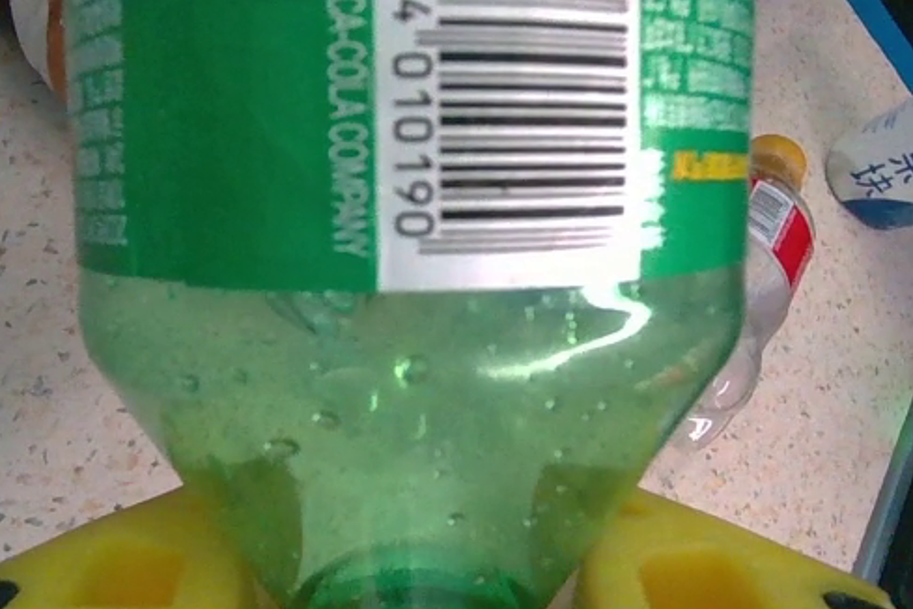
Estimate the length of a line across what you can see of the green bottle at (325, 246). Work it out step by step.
Real size ≈ 6.2 cm
Endpoints: (79, 246), (742, 246)
Apparent size = 742 - 79 = 663 px
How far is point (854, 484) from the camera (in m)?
0.340
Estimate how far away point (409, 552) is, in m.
0.062
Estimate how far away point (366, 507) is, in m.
0.060
